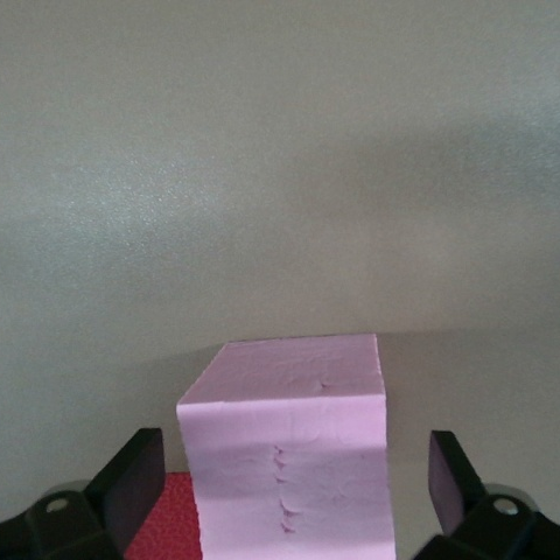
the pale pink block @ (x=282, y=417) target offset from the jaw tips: Left 0 cm, up 3 cm and back 3 cm
